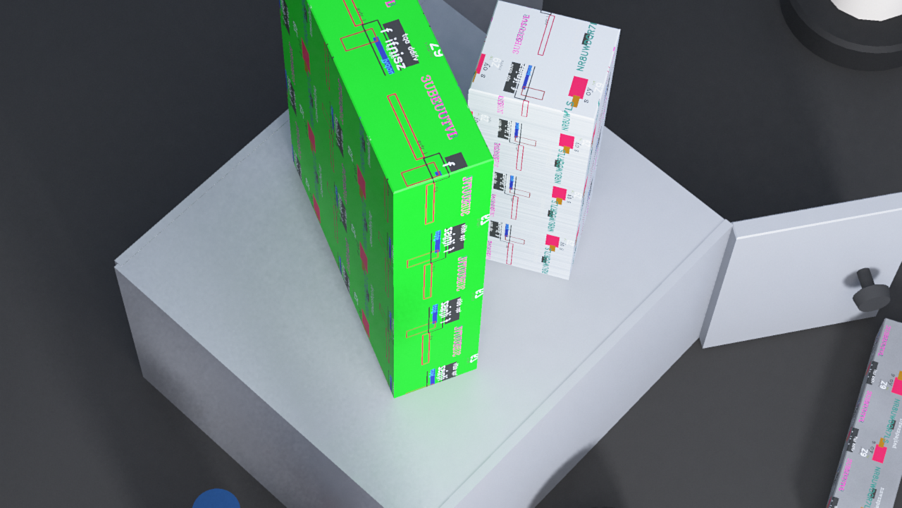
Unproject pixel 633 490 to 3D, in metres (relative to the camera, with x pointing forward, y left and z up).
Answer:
(1.516, -0.137, -0.177)

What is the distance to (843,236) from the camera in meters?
1.45

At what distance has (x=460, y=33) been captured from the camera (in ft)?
4.88

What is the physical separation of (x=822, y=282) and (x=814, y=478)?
148mm

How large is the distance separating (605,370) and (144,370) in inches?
14.27

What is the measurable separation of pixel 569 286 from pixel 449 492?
172 mm

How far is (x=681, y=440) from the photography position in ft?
5.04

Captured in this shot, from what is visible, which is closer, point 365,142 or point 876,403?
point 365,142

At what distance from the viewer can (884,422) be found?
4.946 feet

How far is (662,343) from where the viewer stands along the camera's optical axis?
1485mm

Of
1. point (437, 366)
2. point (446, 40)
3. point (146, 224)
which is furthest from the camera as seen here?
point (146, 224)

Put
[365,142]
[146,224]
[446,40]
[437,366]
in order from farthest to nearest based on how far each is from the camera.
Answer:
[146,224]
[446,40]
[437,366]
[365,142]

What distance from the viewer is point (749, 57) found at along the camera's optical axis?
1700 millimetres

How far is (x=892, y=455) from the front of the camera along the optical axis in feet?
4.91

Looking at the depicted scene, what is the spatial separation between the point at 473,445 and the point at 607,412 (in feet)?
0.62

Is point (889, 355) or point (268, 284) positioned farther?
point (889, 355)

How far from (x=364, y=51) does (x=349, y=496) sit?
1.135 feet

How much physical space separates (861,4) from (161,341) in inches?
25.34

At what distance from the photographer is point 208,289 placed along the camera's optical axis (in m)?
1.38

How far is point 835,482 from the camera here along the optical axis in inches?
59.14

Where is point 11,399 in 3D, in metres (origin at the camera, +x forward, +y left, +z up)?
(1.538, 0.333, -0.110)

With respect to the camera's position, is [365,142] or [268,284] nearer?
[365,142]

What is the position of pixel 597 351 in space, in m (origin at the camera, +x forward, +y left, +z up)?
(1.368, -0.099, -0.065)
